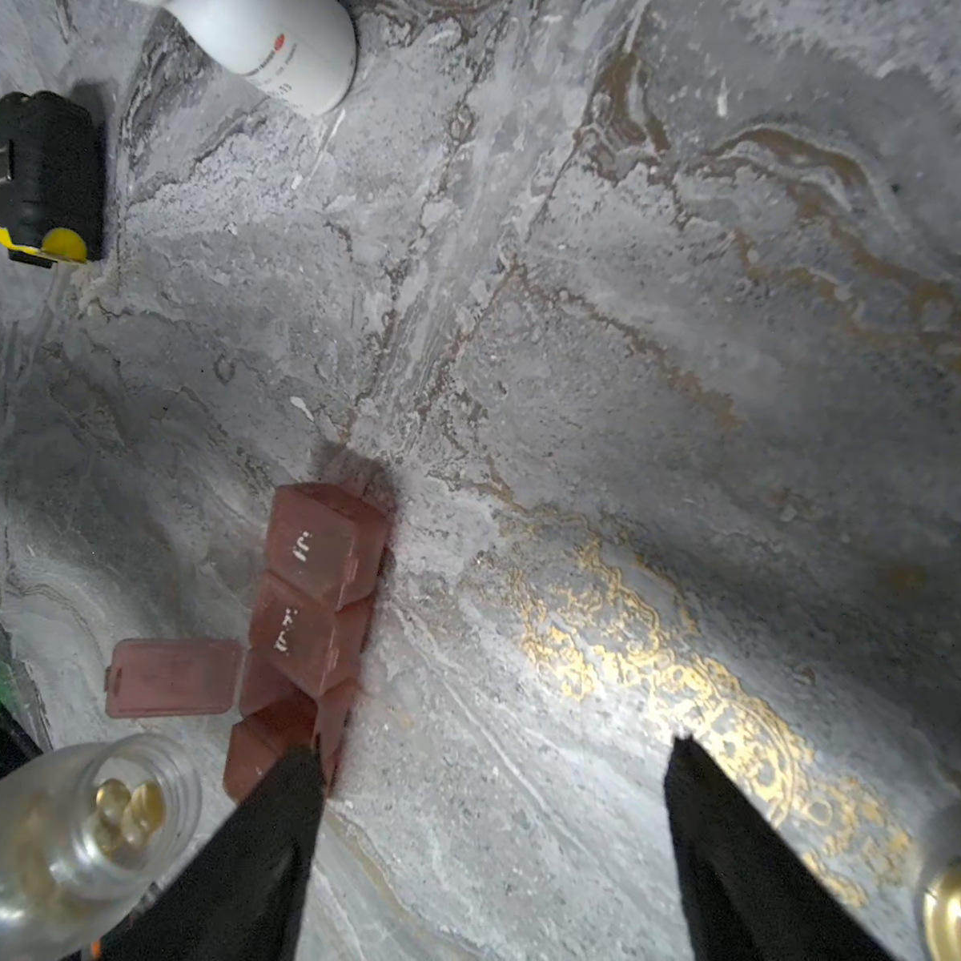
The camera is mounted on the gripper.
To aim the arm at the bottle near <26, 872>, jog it 12 centimeters to the left and 6 centimeters down.
